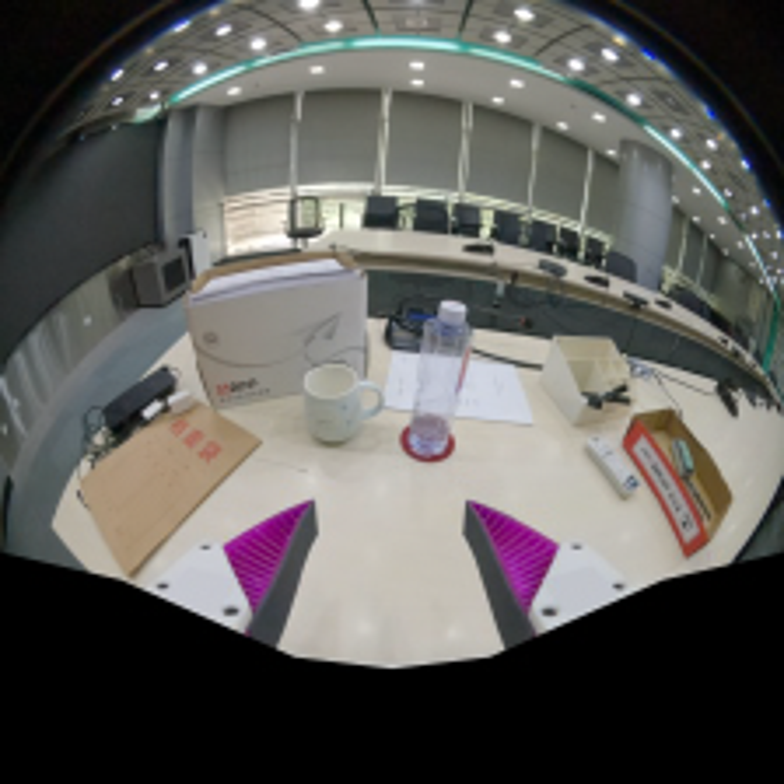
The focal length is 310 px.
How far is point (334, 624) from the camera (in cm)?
25.8
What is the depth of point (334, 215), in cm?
424.6
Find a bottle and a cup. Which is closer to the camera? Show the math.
Bottle: at (446, 348), depth ≈ 35.4 cm
Cup: at (341, 411), depth ≈ 43.3 cm
Comparison: 35.4 < 43.3
Closer: bottle
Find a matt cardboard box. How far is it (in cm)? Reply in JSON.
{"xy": [257, 327], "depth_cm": 45.2}
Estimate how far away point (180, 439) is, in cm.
43.9
